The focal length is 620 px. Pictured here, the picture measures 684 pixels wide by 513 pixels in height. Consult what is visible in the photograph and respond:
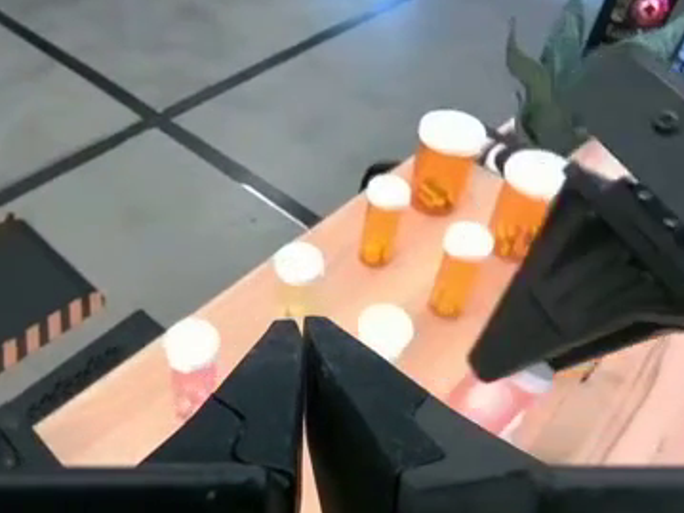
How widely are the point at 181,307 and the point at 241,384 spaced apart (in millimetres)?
1627

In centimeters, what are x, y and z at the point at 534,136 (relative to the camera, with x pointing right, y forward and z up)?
(17.9, 61.9, 11.5)

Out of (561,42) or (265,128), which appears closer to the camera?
(561,42)

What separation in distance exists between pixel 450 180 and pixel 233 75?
2248 millimetres

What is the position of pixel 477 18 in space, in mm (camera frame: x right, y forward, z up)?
(644, 3116, 1166)

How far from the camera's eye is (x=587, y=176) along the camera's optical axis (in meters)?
0.202

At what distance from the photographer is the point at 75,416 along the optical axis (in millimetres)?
324

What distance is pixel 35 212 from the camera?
1.824 metres

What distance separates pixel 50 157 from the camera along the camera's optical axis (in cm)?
202.2

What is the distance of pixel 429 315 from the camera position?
413 millimetres

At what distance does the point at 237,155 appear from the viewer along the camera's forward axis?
215.2 centimetres

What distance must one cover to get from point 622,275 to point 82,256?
1738mm

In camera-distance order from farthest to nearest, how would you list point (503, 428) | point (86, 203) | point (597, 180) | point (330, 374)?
point (86, 203) > point (503, 428) > point (597, 180) > point (330, 374)

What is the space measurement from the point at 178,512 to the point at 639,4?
2.790m

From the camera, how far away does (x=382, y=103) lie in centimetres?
248.7

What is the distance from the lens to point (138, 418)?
329 mm

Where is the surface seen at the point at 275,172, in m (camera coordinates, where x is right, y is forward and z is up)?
(-0.235, 2.107, 0.288)

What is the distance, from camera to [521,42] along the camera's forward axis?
9.678 feet

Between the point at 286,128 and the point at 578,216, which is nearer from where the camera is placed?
the point at 578,216

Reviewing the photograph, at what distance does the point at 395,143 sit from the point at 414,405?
2.278 m

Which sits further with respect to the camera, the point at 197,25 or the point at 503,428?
the point at 197,25

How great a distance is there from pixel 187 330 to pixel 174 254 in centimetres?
153.8

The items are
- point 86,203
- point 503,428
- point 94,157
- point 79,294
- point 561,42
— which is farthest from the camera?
point 94,157
